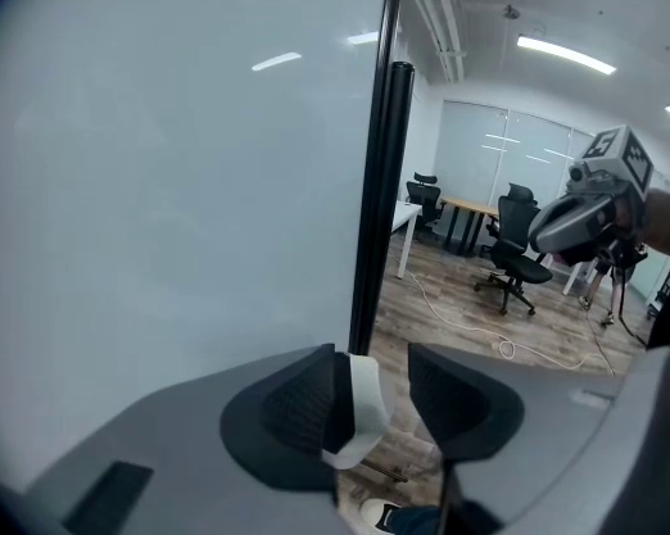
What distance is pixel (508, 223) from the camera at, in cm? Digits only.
142.5
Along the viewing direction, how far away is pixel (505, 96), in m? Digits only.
1.691
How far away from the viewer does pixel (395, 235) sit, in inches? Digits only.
116.2
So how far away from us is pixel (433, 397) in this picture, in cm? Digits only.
7.1
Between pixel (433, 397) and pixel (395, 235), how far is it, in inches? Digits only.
121.2
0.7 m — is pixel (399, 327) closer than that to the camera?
nope
